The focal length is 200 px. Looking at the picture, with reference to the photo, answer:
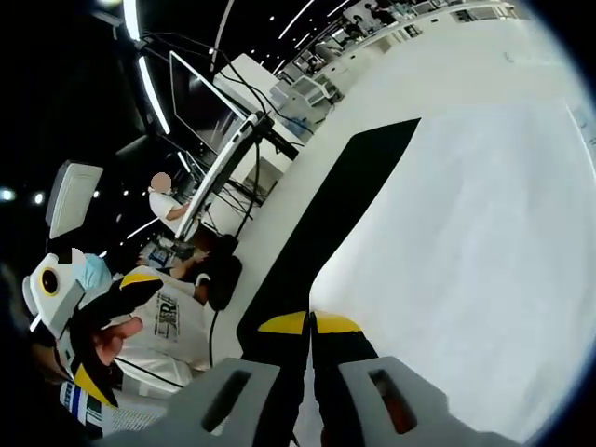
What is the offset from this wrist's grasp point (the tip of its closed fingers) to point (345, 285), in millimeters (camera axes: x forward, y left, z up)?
(13, -25, 20)

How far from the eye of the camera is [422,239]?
109 millimetres

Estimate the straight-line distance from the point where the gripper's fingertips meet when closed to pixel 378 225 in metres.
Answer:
0.08

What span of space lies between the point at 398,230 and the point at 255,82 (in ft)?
15.18

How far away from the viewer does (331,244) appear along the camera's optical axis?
176 millimetres

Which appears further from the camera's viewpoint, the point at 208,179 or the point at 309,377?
the point at 208,179

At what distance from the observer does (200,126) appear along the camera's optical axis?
0.44 m

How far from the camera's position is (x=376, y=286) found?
117 millimetres

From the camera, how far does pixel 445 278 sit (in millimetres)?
83

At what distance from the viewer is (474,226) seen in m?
0.08

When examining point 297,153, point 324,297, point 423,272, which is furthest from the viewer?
point 297,153

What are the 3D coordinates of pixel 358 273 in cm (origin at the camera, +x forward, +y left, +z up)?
(13.4, -3.8, -3.2)

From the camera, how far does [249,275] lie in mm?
269

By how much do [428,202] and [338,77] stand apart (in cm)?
279.0

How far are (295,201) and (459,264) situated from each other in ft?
0.77

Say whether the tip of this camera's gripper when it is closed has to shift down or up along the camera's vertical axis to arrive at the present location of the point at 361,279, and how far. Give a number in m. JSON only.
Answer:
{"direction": "up", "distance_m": 0.026}

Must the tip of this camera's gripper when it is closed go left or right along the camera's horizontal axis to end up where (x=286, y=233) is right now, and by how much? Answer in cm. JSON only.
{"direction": "left", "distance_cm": 2.9}

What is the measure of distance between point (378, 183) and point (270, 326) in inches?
5.91

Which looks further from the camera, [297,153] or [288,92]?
[288,92]

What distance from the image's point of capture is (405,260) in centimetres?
11.1

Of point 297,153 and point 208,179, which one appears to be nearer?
point 208,179

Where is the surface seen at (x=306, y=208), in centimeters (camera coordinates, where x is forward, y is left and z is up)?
(24.8, -0.1, 2.5)

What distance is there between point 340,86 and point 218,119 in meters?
2.58

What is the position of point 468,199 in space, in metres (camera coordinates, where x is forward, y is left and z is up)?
(0.092, -0.103, 0.018)

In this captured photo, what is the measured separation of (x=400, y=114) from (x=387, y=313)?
0.784ft

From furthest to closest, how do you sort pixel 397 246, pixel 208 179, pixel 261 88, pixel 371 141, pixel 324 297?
pixel 261 88
pixel 208 179
pixel 371 141
pixel 324 297
pixel 397 246

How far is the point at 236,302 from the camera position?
10.02 inches
